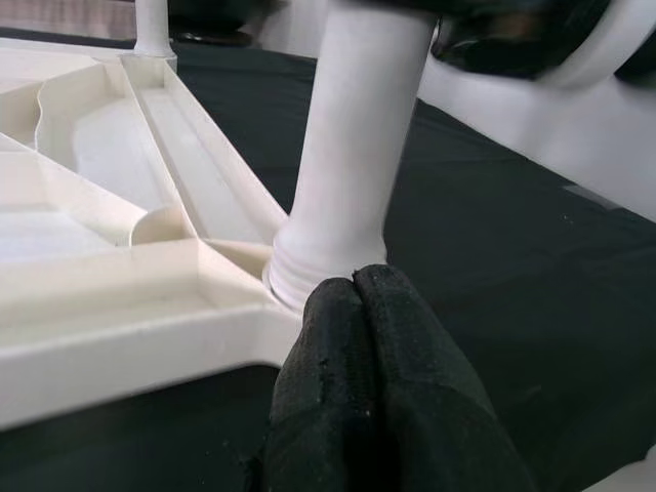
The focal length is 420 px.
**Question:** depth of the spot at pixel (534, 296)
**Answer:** roughly 294 mm

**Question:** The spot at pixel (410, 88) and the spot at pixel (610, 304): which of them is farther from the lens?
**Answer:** the spot at pixel (610, 304)

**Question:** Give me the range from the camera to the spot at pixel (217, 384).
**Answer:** roughly 185 mm

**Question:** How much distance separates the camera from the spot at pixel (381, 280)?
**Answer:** roughly 84 mm

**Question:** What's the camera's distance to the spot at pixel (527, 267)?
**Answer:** roughly 330 mm

